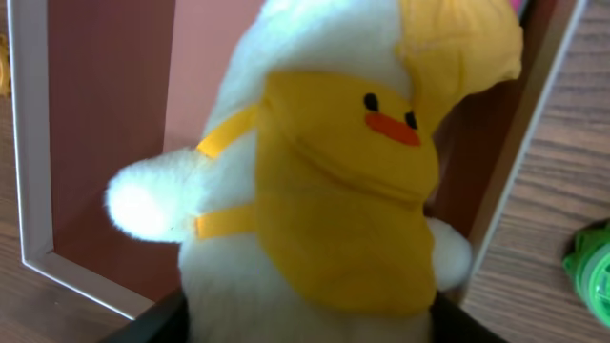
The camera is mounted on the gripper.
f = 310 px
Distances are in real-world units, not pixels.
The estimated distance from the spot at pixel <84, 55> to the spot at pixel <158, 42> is 51 millimetres.
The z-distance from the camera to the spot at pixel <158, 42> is 196 millimetres.
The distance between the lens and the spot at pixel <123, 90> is 182 millimetres.
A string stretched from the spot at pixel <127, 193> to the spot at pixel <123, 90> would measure 140 millimetres.
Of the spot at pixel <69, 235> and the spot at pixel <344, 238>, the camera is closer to the spot at pixel <344, 238>.
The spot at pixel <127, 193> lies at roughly 70 millimetres from the camera.
